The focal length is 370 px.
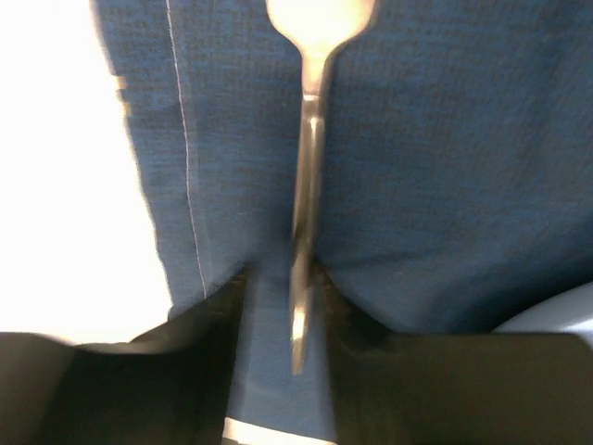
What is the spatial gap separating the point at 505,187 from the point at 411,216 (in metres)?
0.029

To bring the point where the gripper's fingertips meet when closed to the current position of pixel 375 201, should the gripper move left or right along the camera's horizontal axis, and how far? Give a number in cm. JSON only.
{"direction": "right", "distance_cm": 3.3}

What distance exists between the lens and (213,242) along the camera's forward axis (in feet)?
0.490

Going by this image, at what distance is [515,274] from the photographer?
133mm

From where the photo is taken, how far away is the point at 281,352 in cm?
19.3

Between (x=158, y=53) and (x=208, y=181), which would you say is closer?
(x=158, y=53)

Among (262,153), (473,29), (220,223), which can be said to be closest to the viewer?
(473,29)

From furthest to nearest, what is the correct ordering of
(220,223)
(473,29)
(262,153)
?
(220,223)
(262,153)
(473,29)

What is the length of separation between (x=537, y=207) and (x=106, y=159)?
5.82 inches

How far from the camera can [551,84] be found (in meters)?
0.092

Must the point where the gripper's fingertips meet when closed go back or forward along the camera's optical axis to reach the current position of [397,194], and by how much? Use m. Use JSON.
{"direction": "back", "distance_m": 0.030}

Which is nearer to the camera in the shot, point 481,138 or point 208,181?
point 481,138

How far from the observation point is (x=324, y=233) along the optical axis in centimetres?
13.5

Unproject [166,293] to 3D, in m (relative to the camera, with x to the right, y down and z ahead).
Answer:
(-0.064, 0.033, 0.177)

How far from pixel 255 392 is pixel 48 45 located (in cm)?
20.4

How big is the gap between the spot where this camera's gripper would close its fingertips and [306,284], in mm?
13

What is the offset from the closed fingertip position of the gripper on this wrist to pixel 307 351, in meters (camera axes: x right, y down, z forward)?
(0.012, 0.048, 0.038)

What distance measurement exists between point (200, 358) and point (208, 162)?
63 mm

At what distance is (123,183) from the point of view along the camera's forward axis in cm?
13.7

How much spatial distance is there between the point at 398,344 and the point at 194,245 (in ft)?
0.352

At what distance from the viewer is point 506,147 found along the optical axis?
104 millimetres

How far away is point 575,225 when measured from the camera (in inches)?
4.55

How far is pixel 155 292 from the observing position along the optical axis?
0.585 feet

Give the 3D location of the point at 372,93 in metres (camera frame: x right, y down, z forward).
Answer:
(0.021, -0.037, 0.101)

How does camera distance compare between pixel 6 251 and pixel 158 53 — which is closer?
pixel 158 53

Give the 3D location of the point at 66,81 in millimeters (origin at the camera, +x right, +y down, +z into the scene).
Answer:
(-73, -46, 115)
